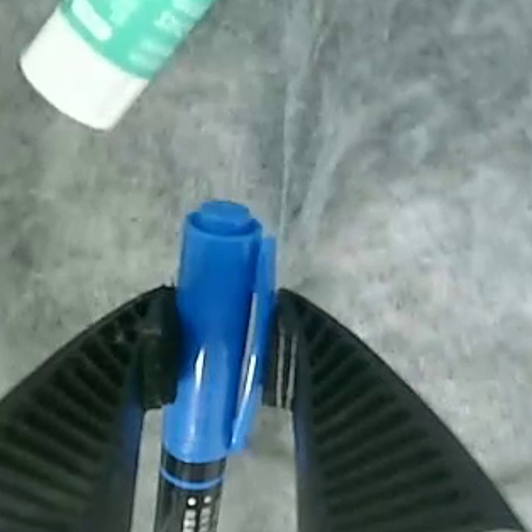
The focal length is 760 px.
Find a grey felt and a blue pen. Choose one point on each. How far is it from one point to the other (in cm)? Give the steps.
Grey felt: pixel (495, 85), depth ≈ 14.2 cm
Blue pen: pixel (227, 254), depth ≈ 12.4 cm
Difference across the image ≈ 5.7 cm
Depth difference = 14.2 − 12.4 = 1.8 cm
Straight-line distance = √(difference across the image² + depth difference²) = √(5.7² + 1.8²) = 6.0 cm
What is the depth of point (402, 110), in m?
0.14
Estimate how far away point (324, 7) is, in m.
0.14
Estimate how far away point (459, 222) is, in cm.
15.2
